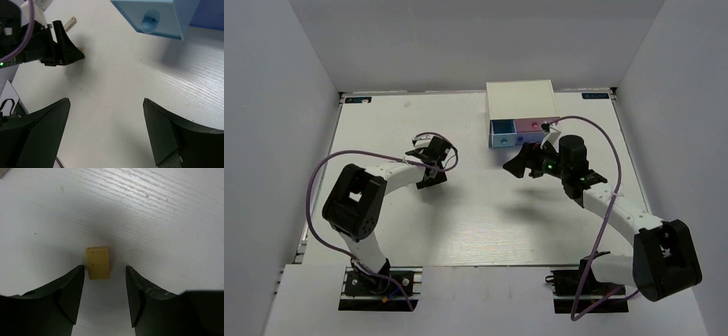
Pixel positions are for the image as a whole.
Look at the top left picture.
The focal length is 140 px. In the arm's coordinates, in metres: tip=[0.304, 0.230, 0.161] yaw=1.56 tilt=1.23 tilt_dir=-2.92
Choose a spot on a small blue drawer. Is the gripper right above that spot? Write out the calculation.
Small blue drawer: pixel (154, 15)
Spot straight below the gripper: (149, 111)
Gap right in the image ≈ 0.057 m
Gap up in the image ≈ 0.093 m
Image right, in the arm's axes = (cos(yaw), sin(yaw)) = (cos(1.56), sin(1.56)) = (0.011, 1.000)
Image up, in the arm's axes = (-sin(yaw), cos(yaw)) = (-1.000, 0.011)
Move = gap right × image right + gap up × image up = 0.057 × (0.011, 1.000) + 0.093 × (-1.000, 0.011) = (-0.092, 0.058) m
Goal = tip + move = (0.304, 0.230) + (-0.092, 0.058) = (0.212, 0.288) m
Distance to move = √((-0.092)² + 0.058²) = 0.109 m
Lined up (within 0.02 m)? 0.109 ≥ 0.02, so no
